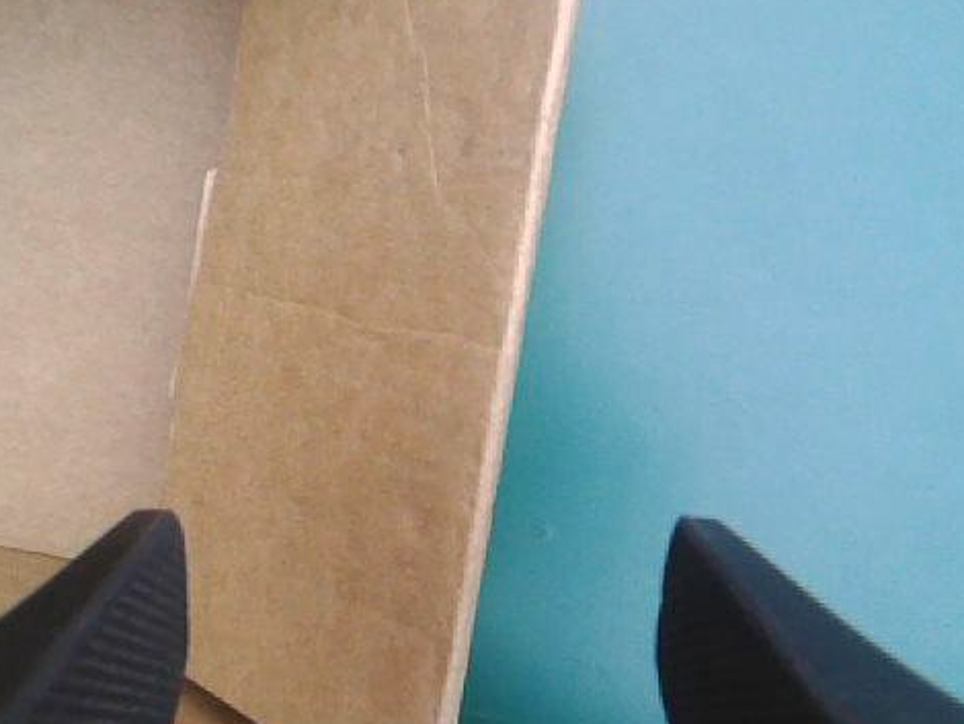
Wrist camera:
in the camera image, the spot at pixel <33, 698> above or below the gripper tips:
below
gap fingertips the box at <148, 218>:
0.20 m
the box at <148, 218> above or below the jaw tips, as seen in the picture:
above
